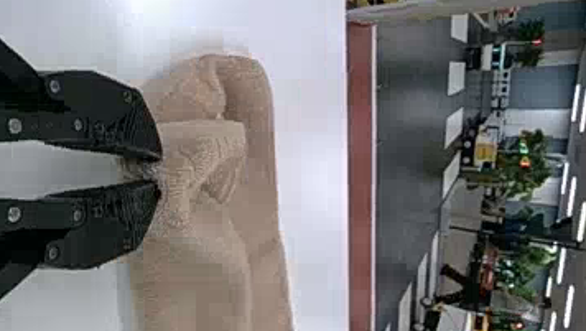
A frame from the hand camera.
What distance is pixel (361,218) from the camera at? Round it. It's about 3.09 metres away.
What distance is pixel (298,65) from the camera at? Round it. It's about 0.41 metres away.
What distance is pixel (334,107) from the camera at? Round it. It's about 0.49 metres away.
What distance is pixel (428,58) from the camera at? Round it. It's about 4.58 metres away.
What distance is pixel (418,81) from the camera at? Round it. It's about 4.26 metres away.
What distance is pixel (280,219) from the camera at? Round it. It's about 0.40 metres away.
